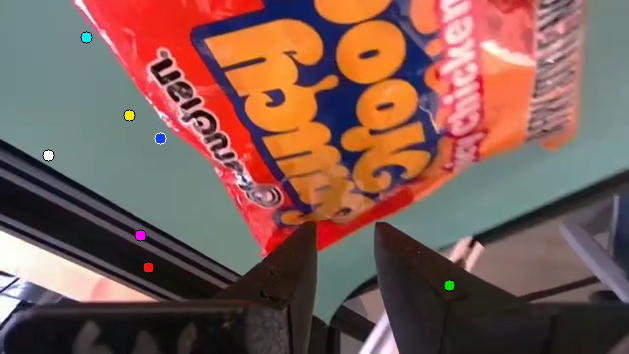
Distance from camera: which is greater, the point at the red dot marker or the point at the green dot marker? The point at the red dot marker
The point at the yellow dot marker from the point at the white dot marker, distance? 2.9 inches
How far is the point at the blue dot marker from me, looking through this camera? 6.9 inches
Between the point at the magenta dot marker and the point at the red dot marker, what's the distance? 1.5 inches
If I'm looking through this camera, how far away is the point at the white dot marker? 7.6 inches
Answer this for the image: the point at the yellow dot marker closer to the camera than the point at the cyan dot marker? No
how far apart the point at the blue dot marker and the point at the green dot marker 6.4 inches
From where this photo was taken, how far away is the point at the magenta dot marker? 9.4 inches
